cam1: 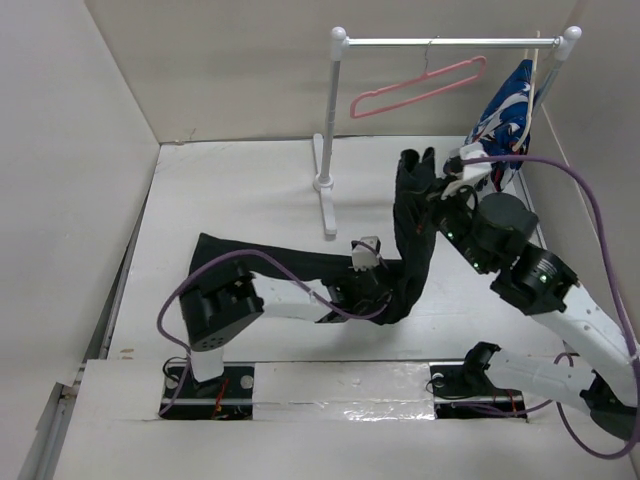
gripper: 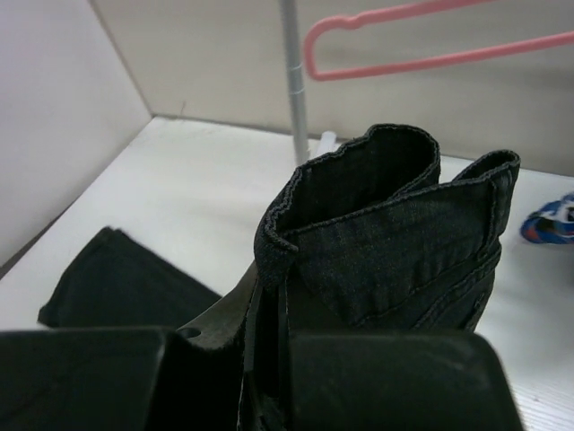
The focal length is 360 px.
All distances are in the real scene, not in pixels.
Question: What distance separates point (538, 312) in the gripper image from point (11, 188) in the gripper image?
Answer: 0.950 m.

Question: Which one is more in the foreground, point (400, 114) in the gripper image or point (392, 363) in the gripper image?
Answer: Point (392, 363) in the gripper image.

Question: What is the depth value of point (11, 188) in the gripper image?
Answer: 0.699 m.

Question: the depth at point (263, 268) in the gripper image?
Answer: 0.119 m.

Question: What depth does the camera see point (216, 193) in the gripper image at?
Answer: 0.741 m.

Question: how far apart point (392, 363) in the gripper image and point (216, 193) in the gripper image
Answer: 0.730 m.

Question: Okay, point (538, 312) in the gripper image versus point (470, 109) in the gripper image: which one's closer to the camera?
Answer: Point (538, 312) in the gripper image.

